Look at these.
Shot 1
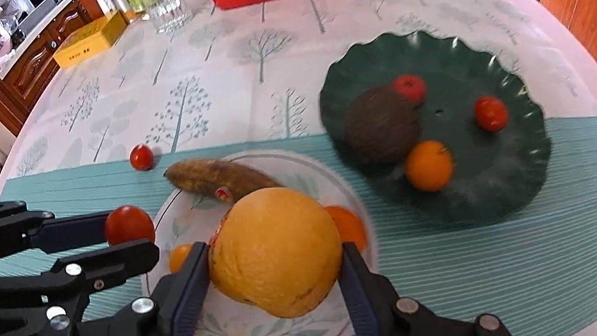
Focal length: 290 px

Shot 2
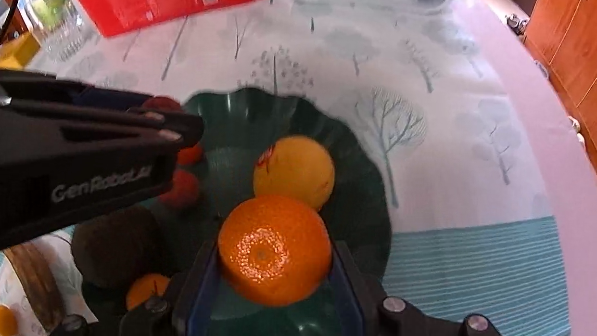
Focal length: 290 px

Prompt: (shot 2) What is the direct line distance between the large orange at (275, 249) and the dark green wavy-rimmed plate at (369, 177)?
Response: I'd say 122 mm.

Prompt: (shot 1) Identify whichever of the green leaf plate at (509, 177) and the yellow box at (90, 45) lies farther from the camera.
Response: The yellow box is the more distant one.

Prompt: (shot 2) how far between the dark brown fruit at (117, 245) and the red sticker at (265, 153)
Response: Estimated: 115 mm.

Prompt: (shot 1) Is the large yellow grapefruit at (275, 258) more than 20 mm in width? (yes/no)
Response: yes

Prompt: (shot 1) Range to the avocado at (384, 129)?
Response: It's roughly 203 mm from the lens.

